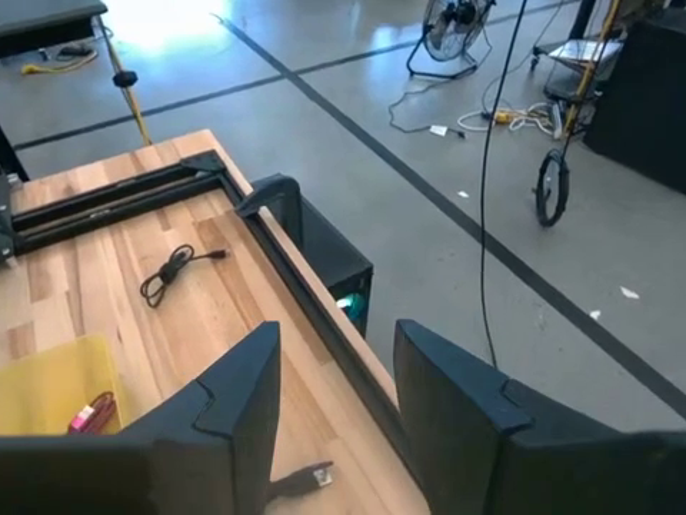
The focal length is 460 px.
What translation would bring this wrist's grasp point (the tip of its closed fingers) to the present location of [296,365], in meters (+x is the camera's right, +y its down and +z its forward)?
(-0.050, 0.096, 0.385)

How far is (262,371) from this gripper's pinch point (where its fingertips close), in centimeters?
3.6

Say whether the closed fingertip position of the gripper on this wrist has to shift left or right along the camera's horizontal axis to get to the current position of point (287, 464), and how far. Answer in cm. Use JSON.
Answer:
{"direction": "left", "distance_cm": 5.1}

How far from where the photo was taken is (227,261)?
60.3 cm

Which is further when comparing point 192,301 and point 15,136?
point 15,136

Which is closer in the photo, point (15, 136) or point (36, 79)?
point (15, 136)

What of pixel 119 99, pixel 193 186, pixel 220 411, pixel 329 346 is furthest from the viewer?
pixel 119 99

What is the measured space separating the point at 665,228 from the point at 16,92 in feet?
12.16

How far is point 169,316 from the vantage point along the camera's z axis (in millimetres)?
536

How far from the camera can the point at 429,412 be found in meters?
0.09

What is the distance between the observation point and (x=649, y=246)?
6.120ft

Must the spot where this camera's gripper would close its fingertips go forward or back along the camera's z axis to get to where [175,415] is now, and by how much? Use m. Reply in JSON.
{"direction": "back", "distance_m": 0.049}

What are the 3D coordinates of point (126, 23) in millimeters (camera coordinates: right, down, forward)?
(-1836, -1983, 3750)

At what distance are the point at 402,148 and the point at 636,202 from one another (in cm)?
103.3

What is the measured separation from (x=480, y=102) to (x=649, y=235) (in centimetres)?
120.8

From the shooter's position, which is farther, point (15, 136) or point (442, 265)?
point (15, 136)

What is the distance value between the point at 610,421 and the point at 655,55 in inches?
58.38

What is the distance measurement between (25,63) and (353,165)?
9.036ft

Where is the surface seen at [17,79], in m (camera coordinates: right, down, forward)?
(-2.271, -1.247, 3.008)

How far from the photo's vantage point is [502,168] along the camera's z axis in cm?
224.8

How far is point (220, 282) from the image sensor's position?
1.888 feet

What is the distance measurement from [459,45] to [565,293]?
6.456ft

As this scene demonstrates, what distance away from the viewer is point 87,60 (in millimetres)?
3228

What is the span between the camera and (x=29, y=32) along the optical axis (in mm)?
875

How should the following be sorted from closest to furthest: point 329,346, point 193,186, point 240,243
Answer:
point 329,346
point 240,243
point 193,186

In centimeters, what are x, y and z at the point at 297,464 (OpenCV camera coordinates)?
(-4.2, 19.0, 42.2)

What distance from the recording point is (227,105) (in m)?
2.72
